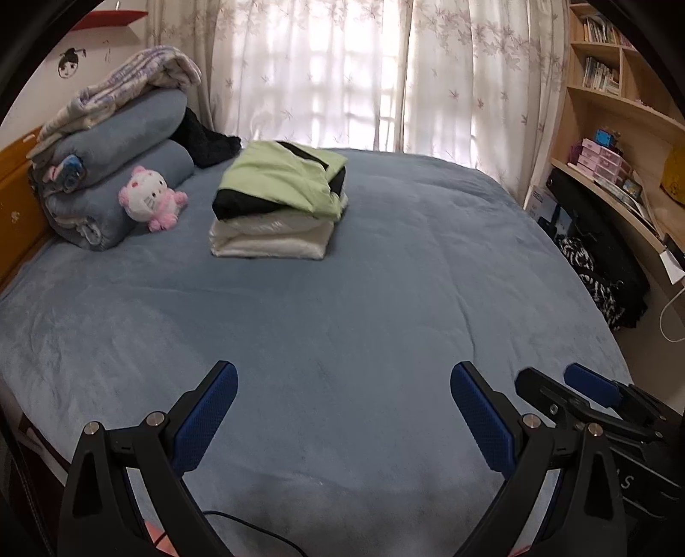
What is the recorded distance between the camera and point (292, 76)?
3.039 feet

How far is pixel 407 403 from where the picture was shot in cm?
32.6

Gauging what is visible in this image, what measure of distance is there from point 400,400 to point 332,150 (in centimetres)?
115.9

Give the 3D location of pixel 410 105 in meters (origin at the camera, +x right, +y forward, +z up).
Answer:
(0.333, 0.997, 0.892)

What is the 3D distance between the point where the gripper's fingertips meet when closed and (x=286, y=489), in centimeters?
22.5

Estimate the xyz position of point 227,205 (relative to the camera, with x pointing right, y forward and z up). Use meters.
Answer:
(-0.211, 0.437, 0.159)

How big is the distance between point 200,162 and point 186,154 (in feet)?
0.35

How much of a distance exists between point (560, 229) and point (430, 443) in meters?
1.21

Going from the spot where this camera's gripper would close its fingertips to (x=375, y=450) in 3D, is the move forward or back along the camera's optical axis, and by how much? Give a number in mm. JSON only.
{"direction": "forward", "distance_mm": 148}

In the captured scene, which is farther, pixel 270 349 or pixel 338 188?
pixel 338 188

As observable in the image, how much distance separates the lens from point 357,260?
53.7cm

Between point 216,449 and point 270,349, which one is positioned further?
point 270,349

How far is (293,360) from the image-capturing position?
14.33 inches

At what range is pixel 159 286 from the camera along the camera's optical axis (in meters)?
0.45

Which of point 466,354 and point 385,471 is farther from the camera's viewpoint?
point 466,354

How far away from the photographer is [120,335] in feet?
1.14

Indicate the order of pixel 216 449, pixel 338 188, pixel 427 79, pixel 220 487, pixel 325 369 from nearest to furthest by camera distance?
pixel 220 487 → pixel 216 449 → pixel 325 369 → pixel 338 188 → pixel 427 79

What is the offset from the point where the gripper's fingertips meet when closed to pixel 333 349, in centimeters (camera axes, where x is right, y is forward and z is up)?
(-1.1, 25.4, -5.1)

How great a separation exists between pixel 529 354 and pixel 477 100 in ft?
4.11

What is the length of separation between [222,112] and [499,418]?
1476mm

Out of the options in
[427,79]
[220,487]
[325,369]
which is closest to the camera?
[220,487]

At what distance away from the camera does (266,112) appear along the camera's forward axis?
3.400 ft

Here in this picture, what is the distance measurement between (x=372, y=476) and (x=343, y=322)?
9.44 inches

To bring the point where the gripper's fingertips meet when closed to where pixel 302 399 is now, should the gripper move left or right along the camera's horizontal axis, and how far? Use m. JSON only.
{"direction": "left", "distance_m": 0.051}

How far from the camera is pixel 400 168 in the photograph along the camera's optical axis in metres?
0.98

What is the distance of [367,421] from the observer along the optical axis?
0.31 m

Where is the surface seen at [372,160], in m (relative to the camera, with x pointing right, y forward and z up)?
(0.134, 1.022, 0.561)
